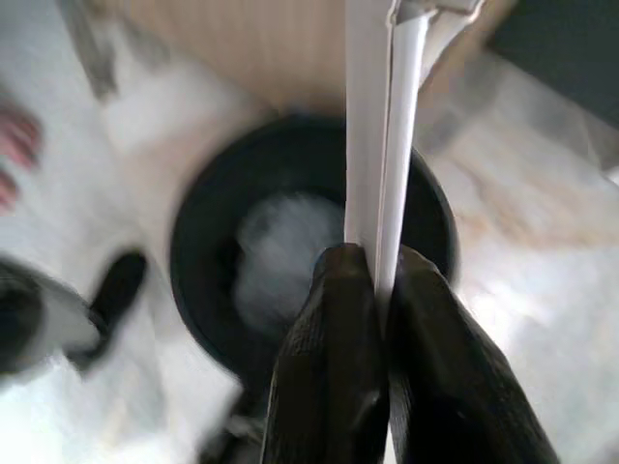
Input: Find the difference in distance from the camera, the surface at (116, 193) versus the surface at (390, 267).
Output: 60.2 centimetres
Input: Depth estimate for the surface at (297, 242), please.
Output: 61.8 centimetres
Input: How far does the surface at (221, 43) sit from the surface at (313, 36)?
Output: 17.9 centimetres
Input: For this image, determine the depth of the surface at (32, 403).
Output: 61.8 centimetres
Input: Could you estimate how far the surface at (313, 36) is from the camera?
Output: 38.9 centimetres
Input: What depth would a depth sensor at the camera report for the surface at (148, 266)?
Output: 65.6 centimetres
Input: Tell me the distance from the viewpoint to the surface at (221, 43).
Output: 51.0 centimetres
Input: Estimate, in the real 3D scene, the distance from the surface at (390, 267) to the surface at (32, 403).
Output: 76.3 centimetres
